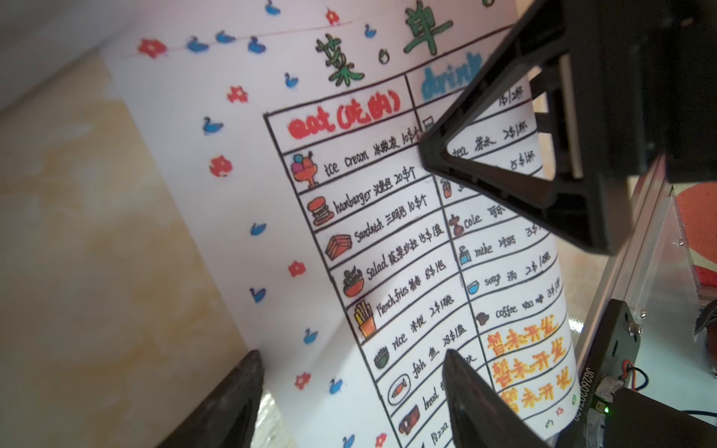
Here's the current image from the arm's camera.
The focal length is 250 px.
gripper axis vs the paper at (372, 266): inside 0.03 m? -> yes
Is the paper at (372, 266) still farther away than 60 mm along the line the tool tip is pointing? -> no
